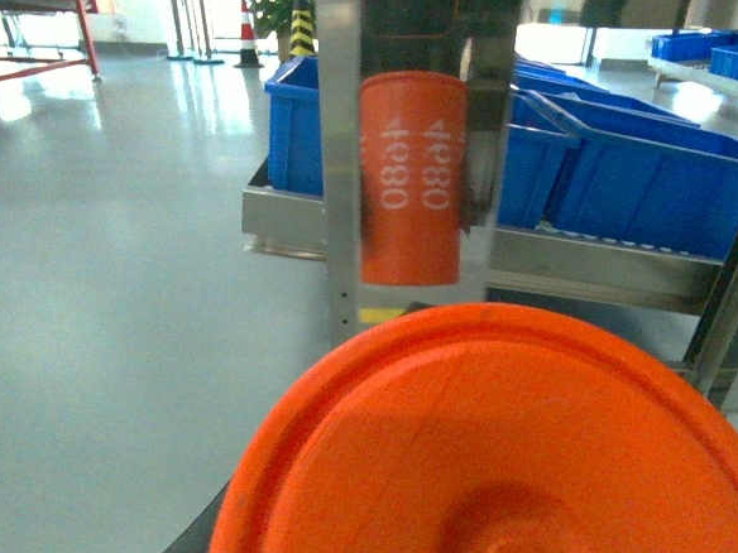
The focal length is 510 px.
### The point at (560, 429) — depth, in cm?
I'd say 7.9 cm.

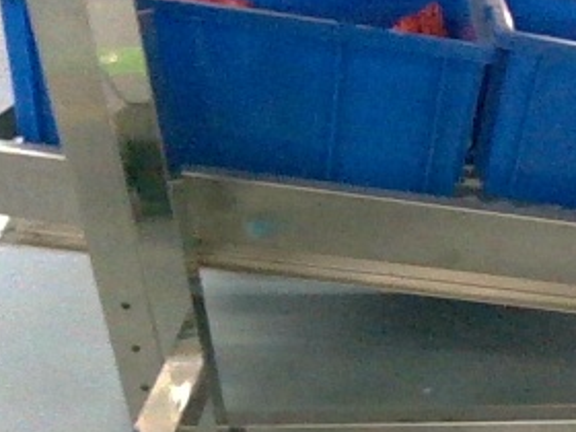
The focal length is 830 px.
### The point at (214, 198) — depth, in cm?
I'd say 84.4 cm.

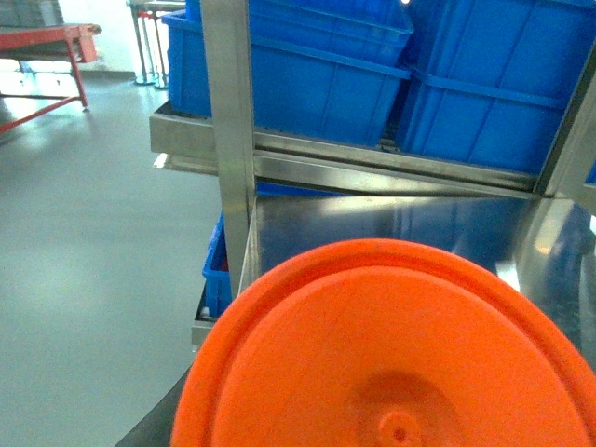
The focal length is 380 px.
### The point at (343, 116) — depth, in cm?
I'd say 77.7 cm.

